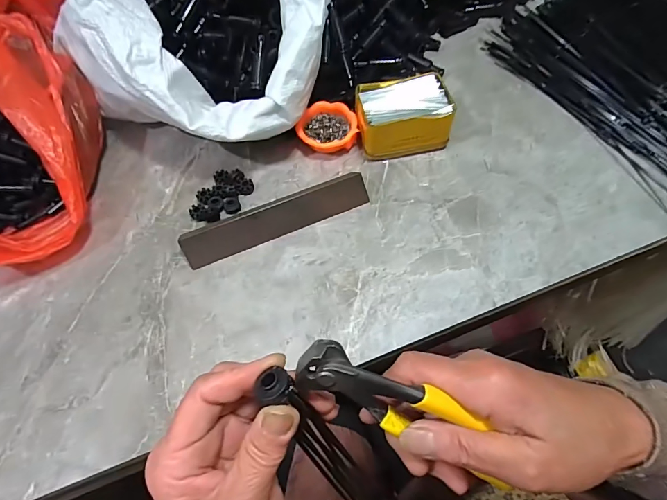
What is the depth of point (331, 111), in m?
0.490
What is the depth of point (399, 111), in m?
0.462
